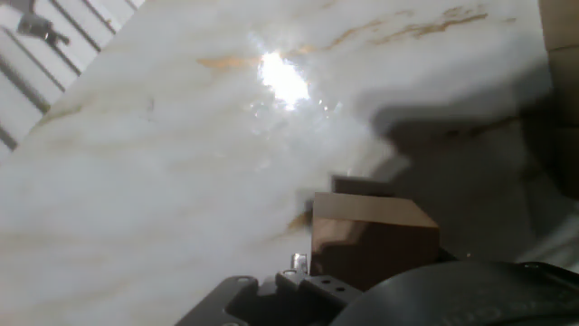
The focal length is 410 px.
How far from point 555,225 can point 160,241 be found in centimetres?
33.4

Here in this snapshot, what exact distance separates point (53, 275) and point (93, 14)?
23.4 centimetres

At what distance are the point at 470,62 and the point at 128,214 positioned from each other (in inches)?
12.33

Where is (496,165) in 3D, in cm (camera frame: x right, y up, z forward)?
(16.3, 0.0, 33.4)

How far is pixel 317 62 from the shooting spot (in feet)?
1.087

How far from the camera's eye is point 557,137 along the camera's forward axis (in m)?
0.322

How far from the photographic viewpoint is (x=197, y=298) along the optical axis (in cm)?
36.8

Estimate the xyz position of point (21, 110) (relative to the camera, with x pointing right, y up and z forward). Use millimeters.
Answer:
(-237, 47, 355)

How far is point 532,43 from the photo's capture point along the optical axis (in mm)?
318

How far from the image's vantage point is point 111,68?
34.4 centimetres

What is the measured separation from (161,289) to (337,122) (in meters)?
0.216

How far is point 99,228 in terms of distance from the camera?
0.365m

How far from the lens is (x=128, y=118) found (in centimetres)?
34.9

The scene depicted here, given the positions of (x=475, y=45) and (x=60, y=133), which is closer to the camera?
(x=475, y=45)

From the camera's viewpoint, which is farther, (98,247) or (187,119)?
(98,247)

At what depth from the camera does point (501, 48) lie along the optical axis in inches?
12.61

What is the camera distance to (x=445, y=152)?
1.100 feet

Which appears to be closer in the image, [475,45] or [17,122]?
[475,45]

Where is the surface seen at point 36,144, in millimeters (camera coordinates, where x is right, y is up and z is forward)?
(-226, 18, 358)

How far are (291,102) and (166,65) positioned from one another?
109 mm

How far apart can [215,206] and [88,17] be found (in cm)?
18.8
